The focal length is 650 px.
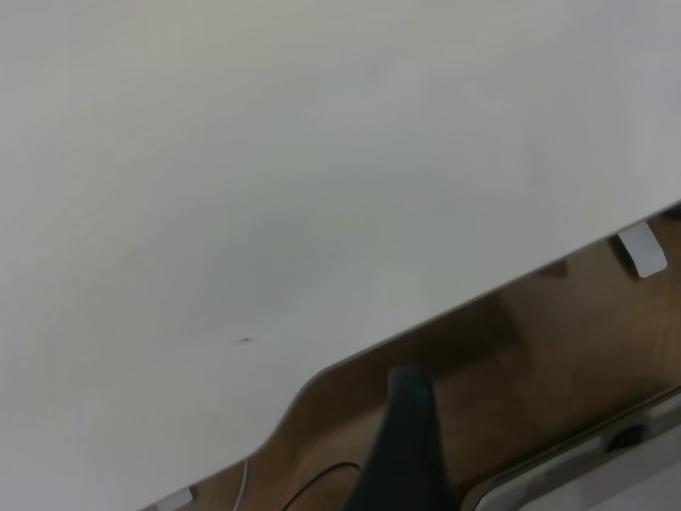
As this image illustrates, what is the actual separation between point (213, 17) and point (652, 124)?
29.2cm

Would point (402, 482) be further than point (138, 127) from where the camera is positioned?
No

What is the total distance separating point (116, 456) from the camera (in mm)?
336

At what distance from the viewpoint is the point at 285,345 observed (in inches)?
14.11

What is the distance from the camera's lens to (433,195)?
394 mm

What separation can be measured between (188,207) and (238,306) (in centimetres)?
6.9

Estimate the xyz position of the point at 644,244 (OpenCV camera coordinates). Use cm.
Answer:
(18.4, -1.2, 40.9)

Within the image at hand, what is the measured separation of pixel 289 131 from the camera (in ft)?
1.330

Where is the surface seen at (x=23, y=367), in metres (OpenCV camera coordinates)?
(-0.172, 0.056, 0.349)

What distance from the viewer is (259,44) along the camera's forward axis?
427 millimetres

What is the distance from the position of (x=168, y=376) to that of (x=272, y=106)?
177 millimetres

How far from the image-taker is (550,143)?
41.0cm

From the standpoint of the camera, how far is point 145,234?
0.378 meters

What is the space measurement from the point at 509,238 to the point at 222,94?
0.199 metres

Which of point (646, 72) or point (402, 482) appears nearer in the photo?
point (402, 482)

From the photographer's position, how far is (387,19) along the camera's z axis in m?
0.437

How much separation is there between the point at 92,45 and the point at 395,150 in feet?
0.676

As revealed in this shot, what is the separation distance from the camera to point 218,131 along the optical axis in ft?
1.324

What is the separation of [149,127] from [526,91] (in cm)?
23.9

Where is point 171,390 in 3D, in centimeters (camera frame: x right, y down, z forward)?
(-9.3, 6.7, 34.8)

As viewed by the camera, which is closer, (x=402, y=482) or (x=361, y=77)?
(x=402, y=482)
